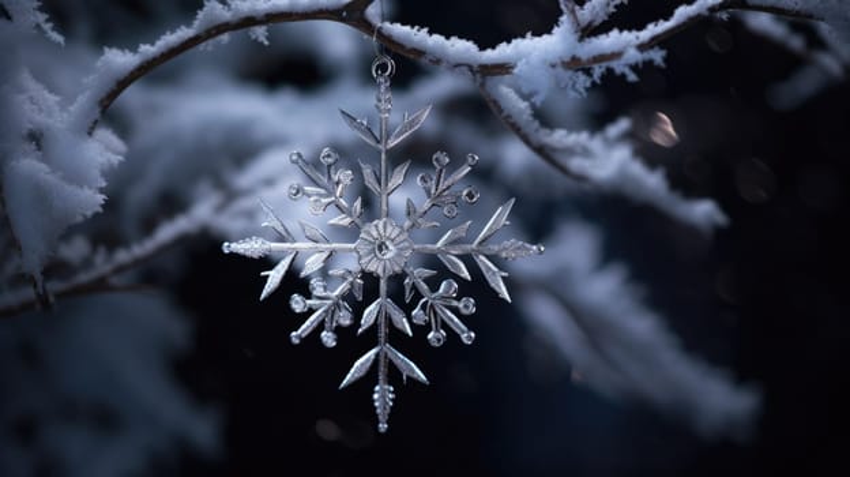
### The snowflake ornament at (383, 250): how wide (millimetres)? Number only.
97

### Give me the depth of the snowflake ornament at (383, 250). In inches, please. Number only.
13

